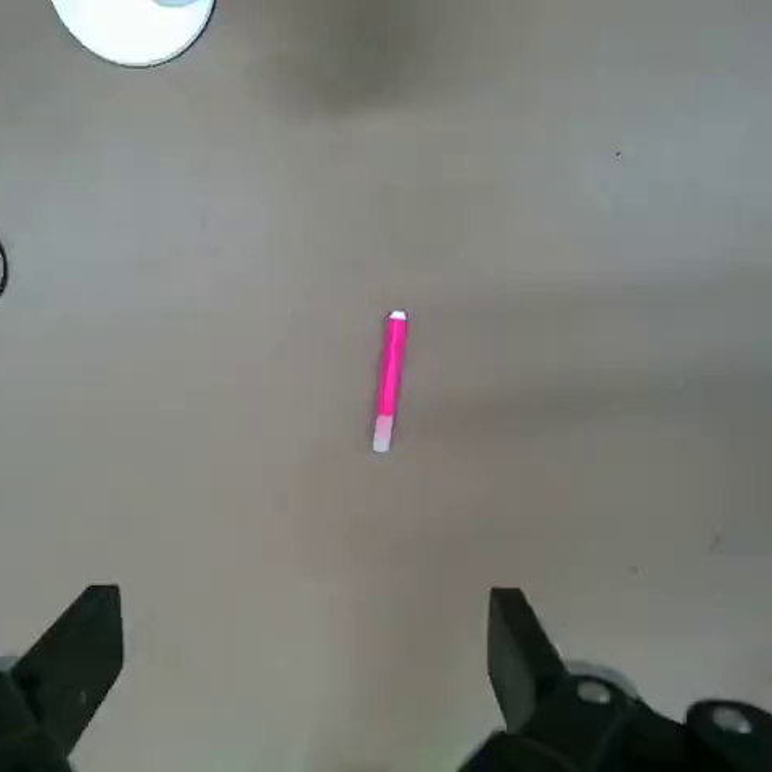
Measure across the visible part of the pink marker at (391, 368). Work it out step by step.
True span ~ 13.3 cm
Edges: (380, 452), (399, 310)
Span in pixels = sqrt((399 - 380)**2 + (452 - 310)**2) = 143 px
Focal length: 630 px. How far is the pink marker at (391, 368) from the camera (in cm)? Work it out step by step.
Depth = focal length * true span / span in pixels = 630 * 13.3 / 143 = 58.6 cm
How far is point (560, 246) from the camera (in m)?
0.565
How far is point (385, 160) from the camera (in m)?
0.548
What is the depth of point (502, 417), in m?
0.595
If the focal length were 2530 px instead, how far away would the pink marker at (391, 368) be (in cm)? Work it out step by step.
Depth = focal length * true span / span in pixels = 2530 * 13.3 / 143 = 235.3 cm
